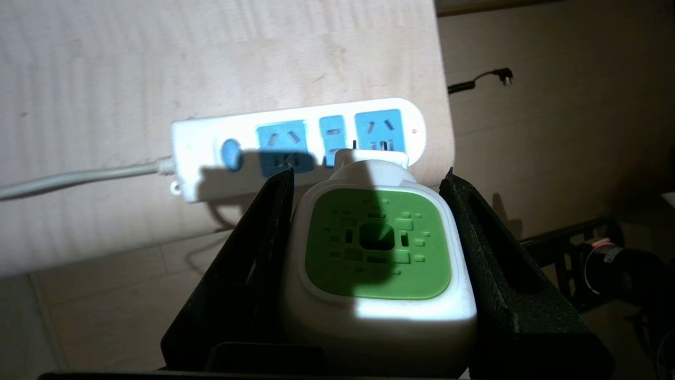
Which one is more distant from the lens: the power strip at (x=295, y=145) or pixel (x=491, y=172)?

pixel (x=491, y=172)

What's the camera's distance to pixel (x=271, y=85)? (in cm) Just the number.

25.3

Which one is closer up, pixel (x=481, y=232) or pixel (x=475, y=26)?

pixel (x=481, y=232)

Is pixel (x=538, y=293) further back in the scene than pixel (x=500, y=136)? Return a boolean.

False

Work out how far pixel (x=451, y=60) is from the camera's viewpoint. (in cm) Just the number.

107.3

